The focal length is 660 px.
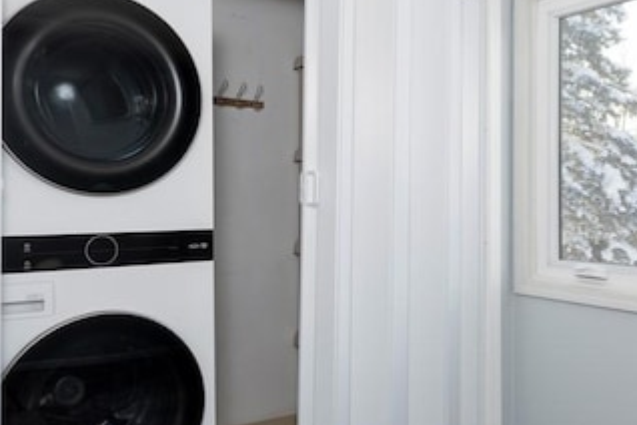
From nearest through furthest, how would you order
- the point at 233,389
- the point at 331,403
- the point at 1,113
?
the point at 1,113, the point at 331,403, the point at 233,389

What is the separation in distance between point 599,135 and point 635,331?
767mm

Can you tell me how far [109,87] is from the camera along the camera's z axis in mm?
2099

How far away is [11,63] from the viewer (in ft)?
6.21

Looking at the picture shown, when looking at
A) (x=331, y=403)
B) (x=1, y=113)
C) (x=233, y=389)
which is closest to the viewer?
(x=1, y=113)

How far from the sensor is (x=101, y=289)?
207 centimetres

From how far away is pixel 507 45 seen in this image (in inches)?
107

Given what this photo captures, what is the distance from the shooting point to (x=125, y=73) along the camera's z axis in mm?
2120

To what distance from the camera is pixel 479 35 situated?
2.63 metres

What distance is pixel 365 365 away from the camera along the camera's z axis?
2374mm

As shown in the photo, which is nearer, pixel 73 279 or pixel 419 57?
pixel 73 279

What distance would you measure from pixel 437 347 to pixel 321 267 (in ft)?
1.96

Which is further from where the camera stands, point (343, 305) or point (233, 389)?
point (233, 389)

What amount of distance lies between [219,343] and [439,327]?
4.06ft

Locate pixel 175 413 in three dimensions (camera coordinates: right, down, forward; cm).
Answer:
(-46, 65, 220)

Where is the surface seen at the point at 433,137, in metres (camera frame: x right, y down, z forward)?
(0.45, -0.29, 2.51)

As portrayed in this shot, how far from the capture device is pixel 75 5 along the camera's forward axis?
2007 millimetres

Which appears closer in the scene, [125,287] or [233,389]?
[125,287]

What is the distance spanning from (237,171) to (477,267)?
4.37 ft

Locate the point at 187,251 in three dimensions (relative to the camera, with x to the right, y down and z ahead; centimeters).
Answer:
(-42, 13, 221)

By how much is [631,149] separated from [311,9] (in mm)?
1280

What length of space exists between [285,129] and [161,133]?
4.54 feet

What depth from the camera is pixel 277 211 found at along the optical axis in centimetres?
345
